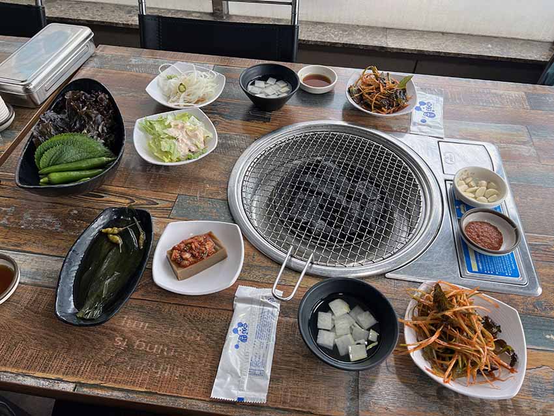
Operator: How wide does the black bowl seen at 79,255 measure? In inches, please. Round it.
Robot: Something like 4 in.
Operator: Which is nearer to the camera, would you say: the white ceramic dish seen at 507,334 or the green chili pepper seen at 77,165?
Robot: The white ceramic dish, it seems.
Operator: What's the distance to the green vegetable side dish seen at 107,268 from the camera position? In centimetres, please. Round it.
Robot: Roughly 81 cm from the viewpoint.
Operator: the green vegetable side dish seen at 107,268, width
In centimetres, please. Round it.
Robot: It's about 7 cm across.
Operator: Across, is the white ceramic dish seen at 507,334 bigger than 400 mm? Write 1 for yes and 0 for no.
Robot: 0
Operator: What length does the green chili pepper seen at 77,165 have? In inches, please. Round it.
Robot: It's 5 in long.
